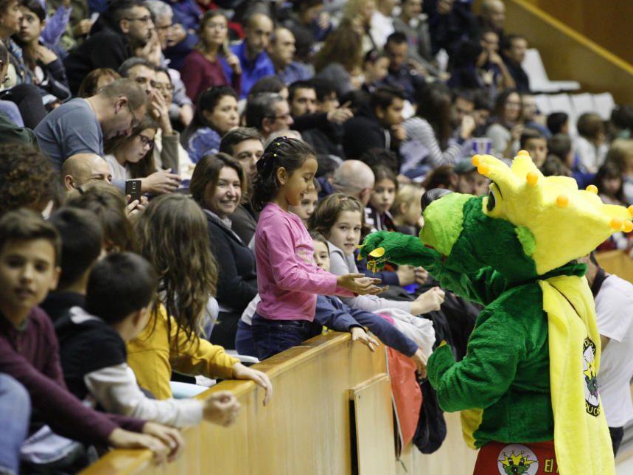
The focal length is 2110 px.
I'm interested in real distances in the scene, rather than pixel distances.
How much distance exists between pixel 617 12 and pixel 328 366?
19.5 meters

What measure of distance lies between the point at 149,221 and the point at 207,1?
11946mm

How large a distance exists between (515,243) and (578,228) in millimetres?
235

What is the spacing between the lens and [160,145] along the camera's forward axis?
12.3 m

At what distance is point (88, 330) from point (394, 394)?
14.8 feet

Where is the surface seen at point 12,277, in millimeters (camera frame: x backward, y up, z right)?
(-5162, -98, -743)

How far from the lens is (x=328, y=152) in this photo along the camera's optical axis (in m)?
14.9

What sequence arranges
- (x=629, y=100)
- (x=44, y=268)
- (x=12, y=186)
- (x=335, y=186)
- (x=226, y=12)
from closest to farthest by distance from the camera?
(x=44, y=268), (x=12, y=186), (x=335, y=186), (x=226, y=12), (x=629, y=100)

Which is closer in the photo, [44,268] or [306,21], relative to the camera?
[44,268]

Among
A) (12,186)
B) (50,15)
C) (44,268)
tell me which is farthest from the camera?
(50,15)

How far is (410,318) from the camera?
9.98 meters

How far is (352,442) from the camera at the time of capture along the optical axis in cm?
906

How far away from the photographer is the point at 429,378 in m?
7.98

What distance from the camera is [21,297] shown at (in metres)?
5.17

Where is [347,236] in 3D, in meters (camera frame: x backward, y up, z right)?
(-10.23, 0.01, 0.15)

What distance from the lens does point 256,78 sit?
17.2 meters

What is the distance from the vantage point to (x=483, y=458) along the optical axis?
784 cm

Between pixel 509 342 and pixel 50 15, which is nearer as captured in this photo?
pixel 509 342

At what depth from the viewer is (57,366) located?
214 inches

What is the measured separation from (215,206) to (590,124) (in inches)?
479

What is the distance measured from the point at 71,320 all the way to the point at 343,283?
2632 millimetres

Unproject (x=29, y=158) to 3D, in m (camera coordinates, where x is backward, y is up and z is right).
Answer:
(-6.62, 0.25, -0.90)

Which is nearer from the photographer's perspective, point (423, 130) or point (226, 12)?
point (423, 130)
